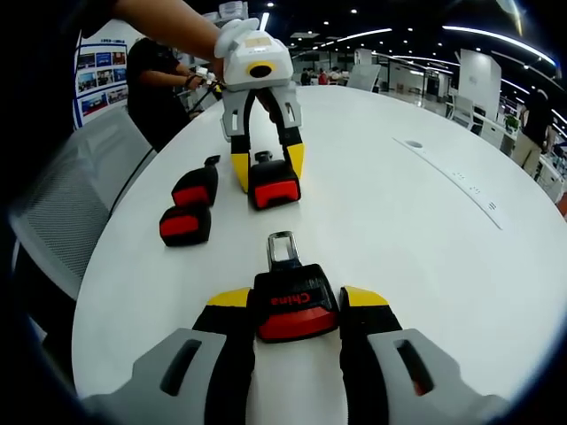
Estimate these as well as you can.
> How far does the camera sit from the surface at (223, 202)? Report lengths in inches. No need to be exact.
Relative to the camera, the surface at (223, 202) sits at a depth of 9 inches.
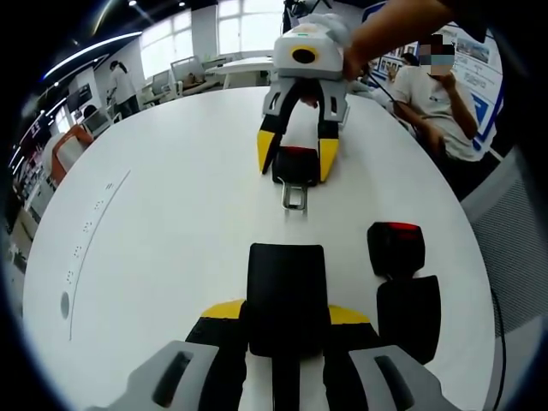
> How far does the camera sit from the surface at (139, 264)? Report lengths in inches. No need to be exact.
Relative to the camera, the surface at (139, 264) sits at a depth of 5 inches.
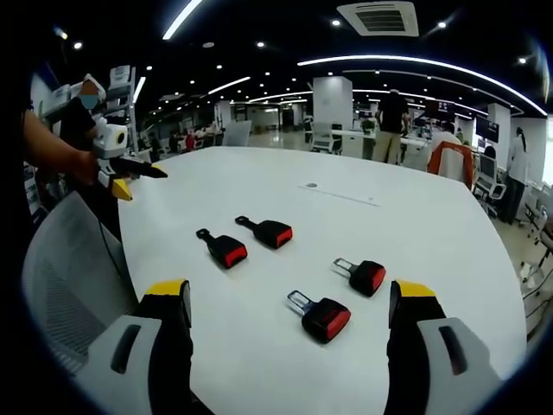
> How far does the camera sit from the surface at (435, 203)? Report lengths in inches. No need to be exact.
Relative to the camera, the surface at (435, 203) sits at a depth of 19 inches.
